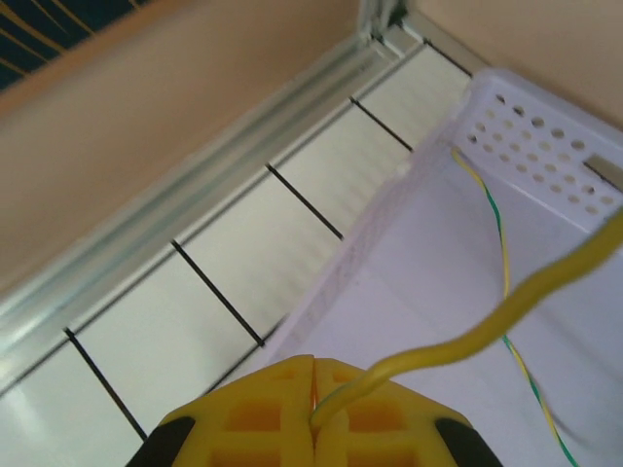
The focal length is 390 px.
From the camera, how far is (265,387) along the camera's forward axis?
0.075 meters

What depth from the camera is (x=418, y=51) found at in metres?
0.373

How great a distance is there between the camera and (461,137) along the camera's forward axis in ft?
1.007

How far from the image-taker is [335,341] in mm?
278

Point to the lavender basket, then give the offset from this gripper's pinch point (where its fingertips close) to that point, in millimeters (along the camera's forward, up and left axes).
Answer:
(541,146), offset (180, 98, -165)

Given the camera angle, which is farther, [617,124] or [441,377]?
[617,124]

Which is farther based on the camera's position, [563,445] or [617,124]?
[617,124]

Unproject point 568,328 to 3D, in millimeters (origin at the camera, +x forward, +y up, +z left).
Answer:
(280, -68, -189)

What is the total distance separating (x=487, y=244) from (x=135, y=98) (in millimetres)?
287

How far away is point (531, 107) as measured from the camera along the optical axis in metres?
0.257

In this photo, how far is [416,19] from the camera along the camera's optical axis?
15.70 inches

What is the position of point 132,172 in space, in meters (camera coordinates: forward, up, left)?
(0.321, 0.053, 0.148)

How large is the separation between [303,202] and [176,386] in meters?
0.168

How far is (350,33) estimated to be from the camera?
0.394 meters

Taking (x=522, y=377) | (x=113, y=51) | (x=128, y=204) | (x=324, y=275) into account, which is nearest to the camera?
(x=324, y=275)

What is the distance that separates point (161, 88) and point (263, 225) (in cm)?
12.9

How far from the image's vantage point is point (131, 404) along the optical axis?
0.880ft

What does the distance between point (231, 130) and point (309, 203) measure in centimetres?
10.2
